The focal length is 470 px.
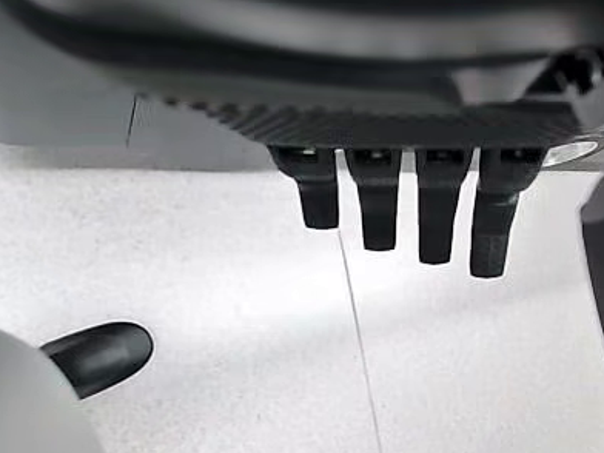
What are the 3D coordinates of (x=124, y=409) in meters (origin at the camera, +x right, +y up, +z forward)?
(-0.190, -0.200, 0.540)

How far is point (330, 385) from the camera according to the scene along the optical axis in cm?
62.3

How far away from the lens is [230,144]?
22.45 inches

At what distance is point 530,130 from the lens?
0.229ft

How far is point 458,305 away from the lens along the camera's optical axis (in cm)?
74.0

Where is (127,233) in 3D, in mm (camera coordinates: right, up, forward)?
(-192, -11, 588)

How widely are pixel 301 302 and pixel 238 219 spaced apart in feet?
0.442

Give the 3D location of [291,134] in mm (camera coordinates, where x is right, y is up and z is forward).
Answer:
(-1, 15, 83)

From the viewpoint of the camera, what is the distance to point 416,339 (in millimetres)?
693

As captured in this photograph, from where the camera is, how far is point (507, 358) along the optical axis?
2.478 feet

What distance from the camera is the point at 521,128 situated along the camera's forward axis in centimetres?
7.0

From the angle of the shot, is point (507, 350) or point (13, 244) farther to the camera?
point (507, 350)

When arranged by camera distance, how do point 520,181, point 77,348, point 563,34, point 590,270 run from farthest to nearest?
point 77,348 > point 520,181 > point 590,270 > point 563,34

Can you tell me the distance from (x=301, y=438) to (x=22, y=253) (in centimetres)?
36.9

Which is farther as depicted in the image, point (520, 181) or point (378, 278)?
point (378, 278)

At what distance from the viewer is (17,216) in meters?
0.556

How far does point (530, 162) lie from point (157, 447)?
21.92 inches

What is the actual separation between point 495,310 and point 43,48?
2.277 ft

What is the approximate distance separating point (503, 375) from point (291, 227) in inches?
17.61

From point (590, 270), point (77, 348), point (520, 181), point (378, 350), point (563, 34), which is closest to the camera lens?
point (563, 34)

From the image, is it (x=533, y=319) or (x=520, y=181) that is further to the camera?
(x=533, y=319)

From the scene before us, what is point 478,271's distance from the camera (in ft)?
0.483

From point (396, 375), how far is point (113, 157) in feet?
1.480
